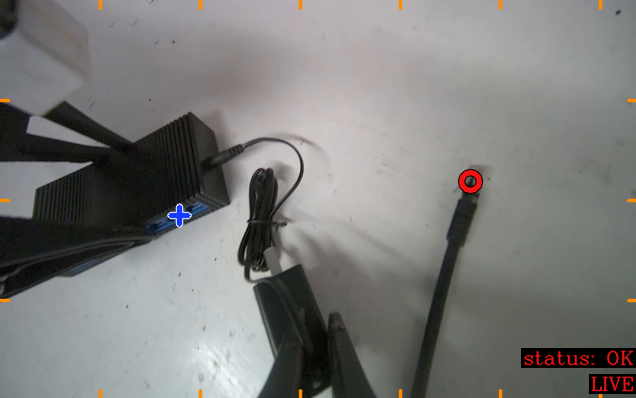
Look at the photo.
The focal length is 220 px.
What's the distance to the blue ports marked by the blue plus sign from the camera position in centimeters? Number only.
15.7
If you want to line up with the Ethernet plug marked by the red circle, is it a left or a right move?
right
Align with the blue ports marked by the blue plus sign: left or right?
left
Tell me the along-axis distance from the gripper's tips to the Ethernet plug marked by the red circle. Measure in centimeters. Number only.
5.4
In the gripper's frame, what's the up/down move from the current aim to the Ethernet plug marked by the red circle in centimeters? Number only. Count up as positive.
3.7
